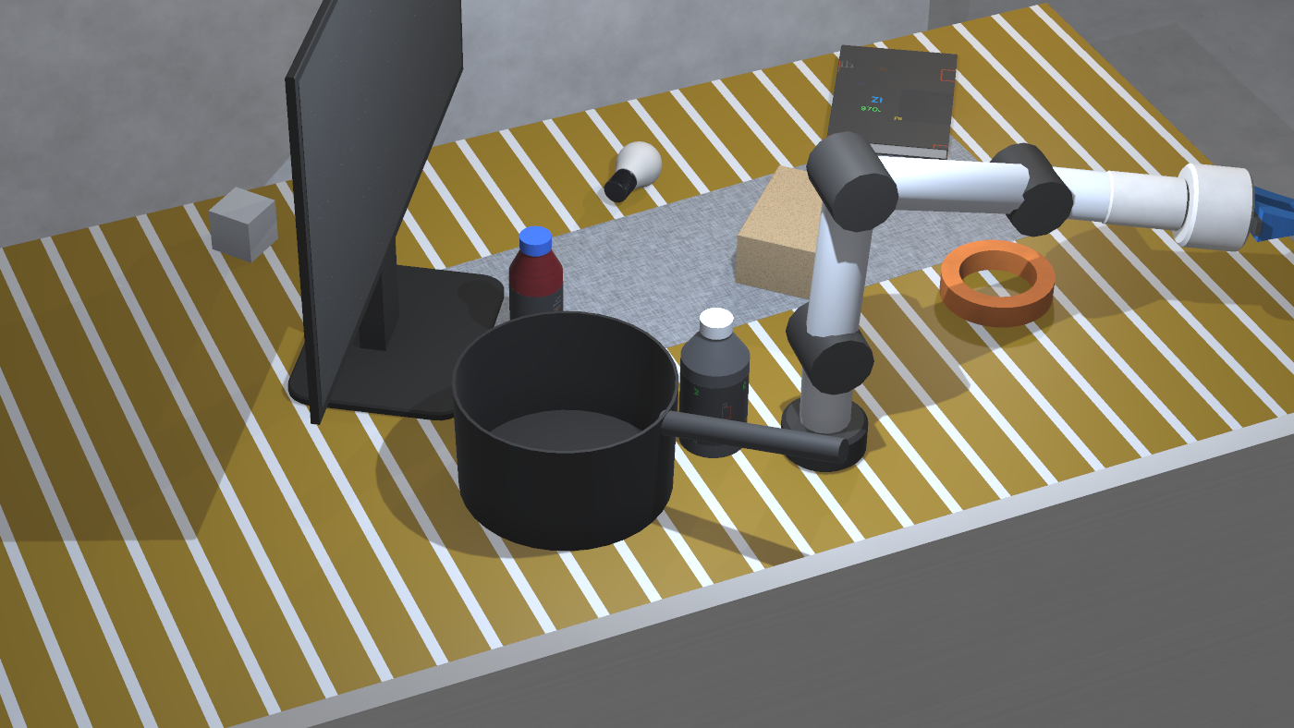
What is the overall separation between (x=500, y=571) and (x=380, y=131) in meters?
0.405

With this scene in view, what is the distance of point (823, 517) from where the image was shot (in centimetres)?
264.5

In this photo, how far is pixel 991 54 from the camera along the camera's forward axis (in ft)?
10.661

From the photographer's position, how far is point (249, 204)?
2.930 meters

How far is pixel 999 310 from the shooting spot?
9.361 ft

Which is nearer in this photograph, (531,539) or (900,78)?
(531,539)

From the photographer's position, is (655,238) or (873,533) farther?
(655,238)

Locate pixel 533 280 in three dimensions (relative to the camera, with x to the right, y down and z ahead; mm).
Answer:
(-105, -78, 2757)

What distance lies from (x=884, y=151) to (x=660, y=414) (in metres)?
0.625

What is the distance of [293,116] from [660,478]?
49.8 cm

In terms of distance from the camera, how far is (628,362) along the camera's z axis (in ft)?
8.854

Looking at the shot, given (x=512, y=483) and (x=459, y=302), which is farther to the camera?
(x=459, y=302)

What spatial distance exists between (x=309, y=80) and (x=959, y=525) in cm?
66.8

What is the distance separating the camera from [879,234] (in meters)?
2.983

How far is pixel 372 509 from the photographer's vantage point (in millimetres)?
2647

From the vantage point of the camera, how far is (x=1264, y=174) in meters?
4.227

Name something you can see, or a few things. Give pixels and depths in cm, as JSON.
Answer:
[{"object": "pot", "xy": [576, 407], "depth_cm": 275.1}, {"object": "cube", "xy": [243, 224], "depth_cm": 290.7}]

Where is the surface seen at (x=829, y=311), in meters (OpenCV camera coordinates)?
(0.160, -0.046, 2.599)
